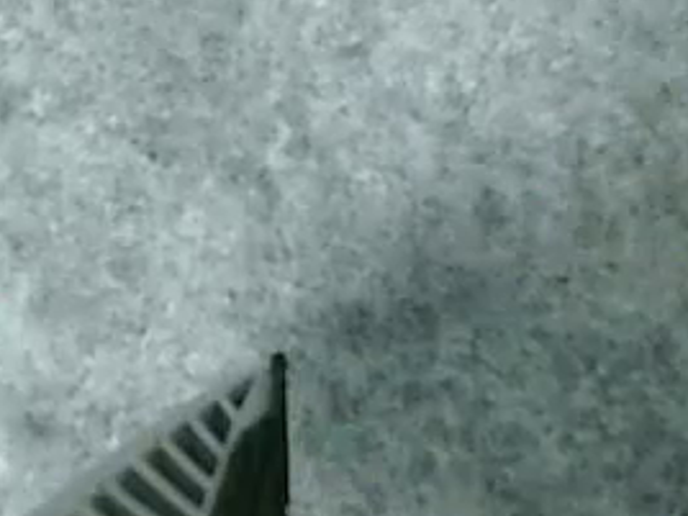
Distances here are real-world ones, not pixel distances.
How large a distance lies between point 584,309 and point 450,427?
0.075 feet

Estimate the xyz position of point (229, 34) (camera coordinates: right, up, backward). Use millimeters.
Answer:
(-13, 26, -135)

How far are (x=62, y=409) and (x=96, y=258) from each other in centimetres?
2.1

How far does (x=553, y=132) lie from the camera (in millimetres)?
137

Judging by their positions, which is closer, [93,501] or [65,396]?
[93,501]

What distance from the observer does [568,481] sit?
15.1cm

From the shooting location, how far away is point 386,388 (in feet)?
0.486

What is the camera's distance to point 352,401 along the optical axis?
0.149m

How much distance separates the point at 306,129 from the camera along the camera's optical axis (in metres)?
0.139

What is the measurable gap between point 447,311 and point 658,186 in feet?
0.097

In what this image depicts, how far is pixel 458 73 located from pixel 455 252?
0.073 ft

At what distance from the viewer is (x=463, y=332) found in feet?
0.477

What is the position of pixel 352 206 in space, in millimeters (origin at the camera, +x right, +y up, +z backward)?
(1, 6, -141)

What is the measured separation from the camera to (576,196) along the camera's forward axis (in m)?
0.139

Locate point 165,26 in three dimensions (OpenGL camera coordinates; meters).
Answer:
(-0.021, 0.027, -0.135)

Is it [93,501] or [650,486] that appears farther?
[650,486]

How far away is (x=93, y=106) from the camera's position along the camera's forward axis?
0.139m

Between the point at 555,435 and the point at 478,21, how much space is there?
5.3cm

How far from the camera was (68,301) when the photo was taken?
0.481 feet

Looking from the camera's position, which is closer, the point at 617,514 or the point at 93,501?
the point at 93,501

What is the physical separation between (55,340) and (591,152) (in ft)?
0.231
